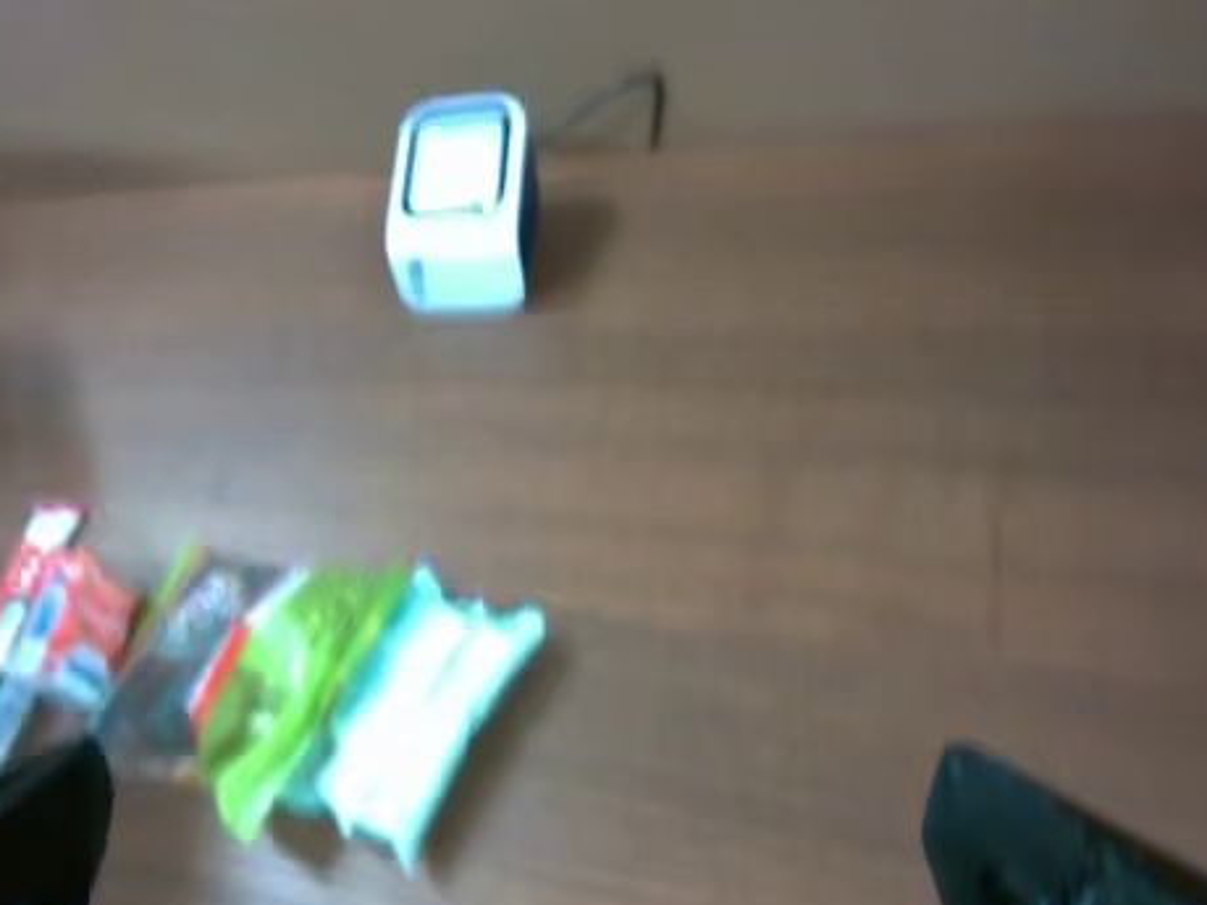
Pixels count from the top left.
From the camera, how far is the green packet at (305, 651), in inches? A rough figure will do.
16in
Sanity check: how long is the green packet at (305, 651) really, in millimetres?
124mm
